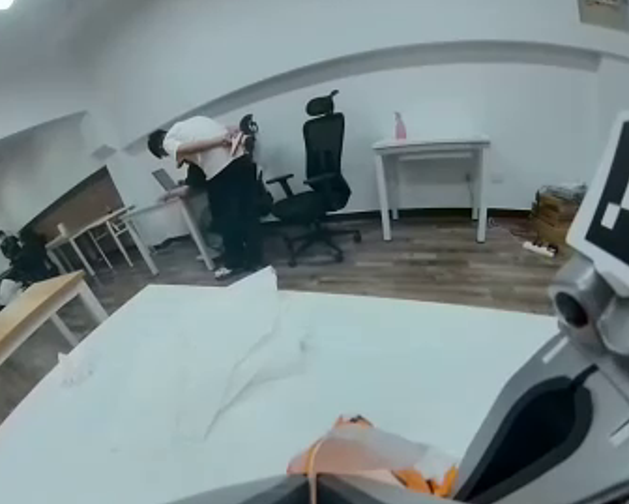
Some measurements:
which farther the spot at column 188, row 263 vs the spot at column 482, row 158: the spot at column 188, row 263
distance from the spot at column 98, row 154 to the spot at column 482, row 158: 3.65 m
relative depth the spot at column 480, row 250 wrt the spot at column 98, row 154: -1.09 m
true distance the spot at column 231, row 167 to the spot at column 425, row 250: 1.33 m
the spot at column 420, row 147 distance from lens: 1.70 m
